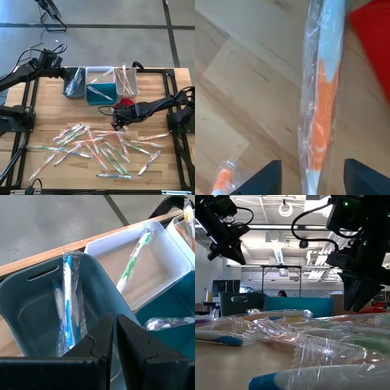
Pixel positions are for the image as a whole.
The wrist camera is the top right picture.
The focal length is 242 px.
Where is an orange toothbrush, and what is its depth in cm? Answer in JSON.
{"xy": [320, 119], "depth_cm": 13.5}
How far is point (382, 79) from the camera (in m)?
0.131
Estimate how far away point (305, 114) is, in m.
0.141
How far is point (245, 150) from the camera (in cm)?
14.5
